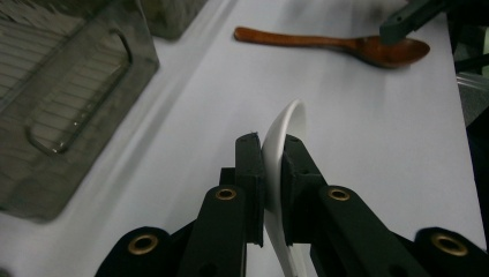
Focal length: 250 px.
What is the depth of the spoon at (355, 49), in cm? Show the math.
Real span ≈ 17.1 cm
Endpoints: (240, 41), (424, 55)
Span in pixels = √((424 - 240)² + (55 - 41)²) = 185 px
Depth = focal length · real span / span in pixels = 250 · 17.1 / 185 = 23.1 cm
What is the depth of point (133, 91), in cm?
19.4
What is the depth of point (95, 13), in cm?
13.9
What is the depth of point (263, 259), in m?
0.15
